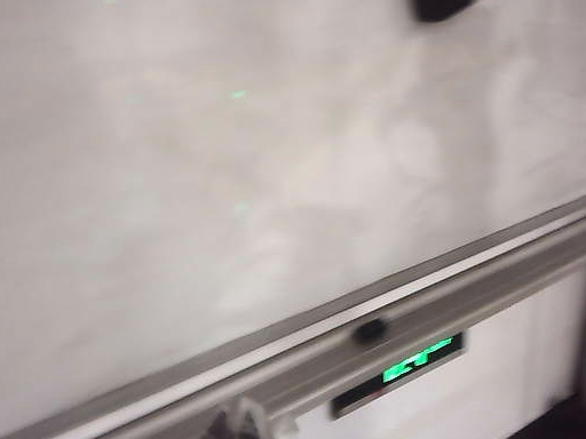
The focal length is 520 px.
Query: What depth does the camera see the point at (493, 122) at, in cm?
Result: Its depth is about 54.2 cm.
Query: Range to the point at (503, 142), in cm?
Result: Estimated at 56.2 cm.
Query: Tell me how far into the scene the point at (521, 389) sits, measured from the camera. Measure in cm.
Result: Somewhere near 148.6 cm.
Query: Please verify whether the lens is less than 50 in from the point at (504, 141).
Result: yes
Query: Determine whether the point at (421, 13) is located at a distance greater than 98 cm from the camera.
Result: no
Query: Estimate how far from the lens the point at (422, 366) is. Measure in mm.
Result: The point at (422, 366) sits about 1183 mm away.
